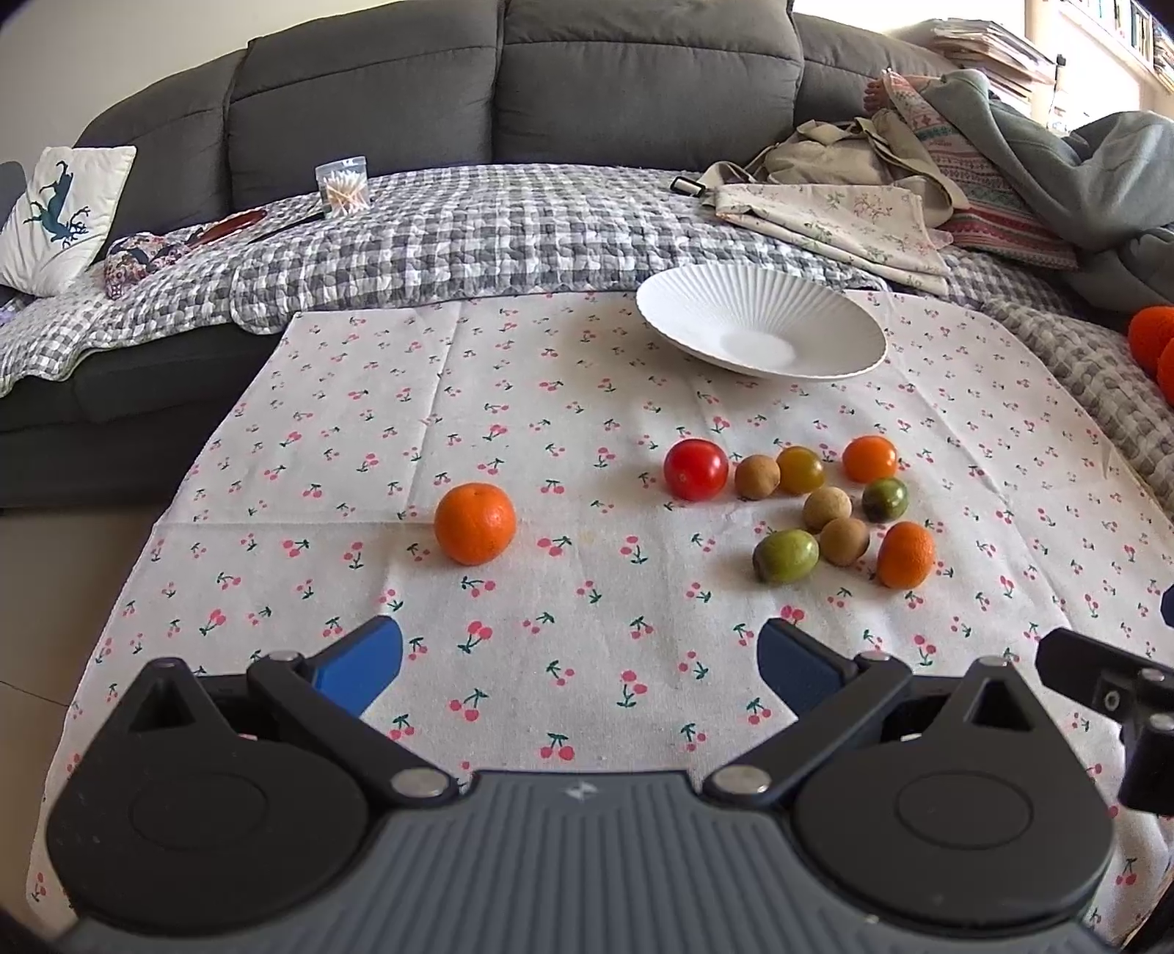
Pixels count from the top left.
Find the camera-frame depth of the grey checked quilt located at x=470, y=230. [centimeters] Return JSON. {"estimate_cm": 52.1}
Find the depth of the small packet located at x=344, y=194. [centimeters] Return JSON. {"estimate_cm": 60.1}
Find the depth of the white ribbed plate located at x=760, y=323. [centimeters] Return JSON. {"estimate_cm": 46.6}
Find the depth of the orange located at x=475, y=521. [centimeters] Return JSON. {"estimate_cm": 26.4}
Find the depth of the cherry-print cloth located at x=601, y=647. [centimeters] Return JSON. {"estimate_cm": 24.4}
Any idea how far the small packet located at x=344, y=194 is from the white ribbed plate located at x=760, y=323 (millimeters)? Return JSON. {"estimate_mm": 554}
